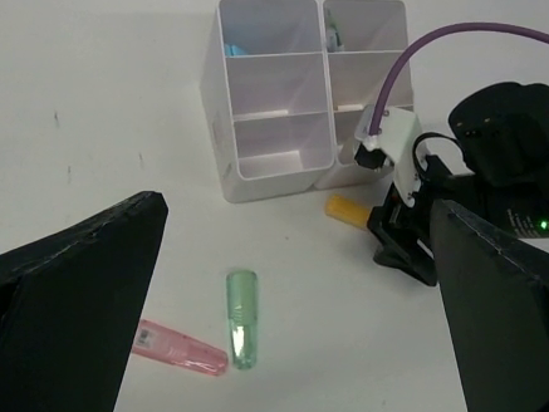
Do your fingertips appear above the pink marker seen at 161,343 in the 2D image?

Yep.

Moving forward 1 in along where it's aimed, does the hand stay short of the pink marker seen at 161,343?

yep

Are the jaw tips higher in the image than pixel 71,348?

Yep.

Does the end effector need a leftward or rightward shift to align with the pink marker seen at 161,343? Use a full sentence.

To line up with the pink marker seen at 161,343, the gripper must shift left.

